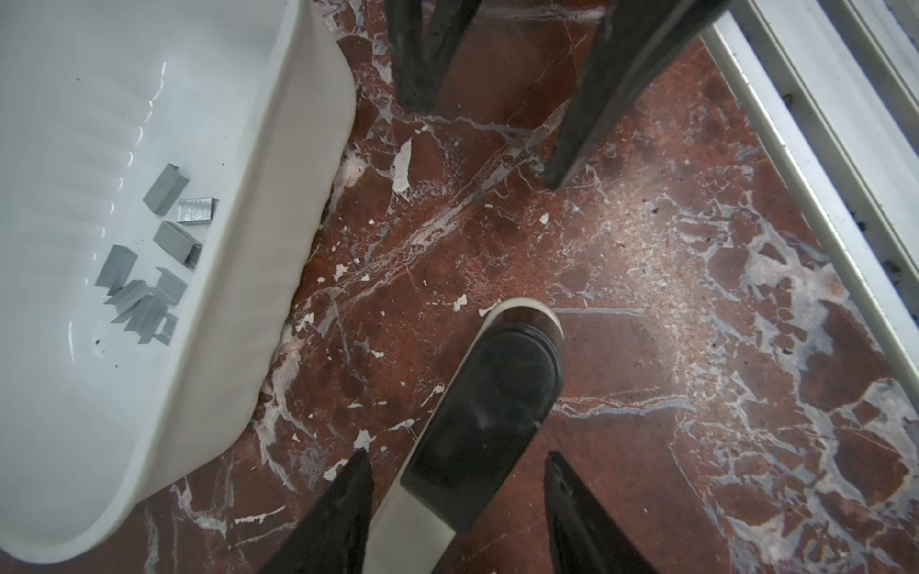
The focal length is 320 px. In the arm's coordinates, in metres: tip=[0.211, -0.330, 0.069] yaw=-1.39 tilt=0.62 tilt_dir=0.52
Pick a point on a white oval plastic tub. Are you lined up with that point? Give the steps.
White oval plastic tub: at (212, 86)
Where the gripper would land if lowered straight down: (456, 470)
Offset right in the image: about -0.159 m
Offset up in the image: about 0.173 m
Image right, in the arm's axes = (cos(yaw), sin(yaw)) = (cos(-1.39), sin(-1.39)) = (0.180, -0.984)
Image up, in the arm's axes = (-sin(yaw), cos(yaw)) = (0.984, 0.180)
Move = offset right * image right + offset up * image up = -0.159 * (0.180, -0.984) + 0.173 * (0.984, 0.180) = (0.142, 0.188) m
New position = tip + move = (0.211, -0.330) + (0.142, 0.188) = (0.353, -0.142) m
Distance to move = sqrt(0.142^2 + 0.188^2) = 0.236 m
Lined up (within 0.02 m)? 0.236 >= 0.02, so no
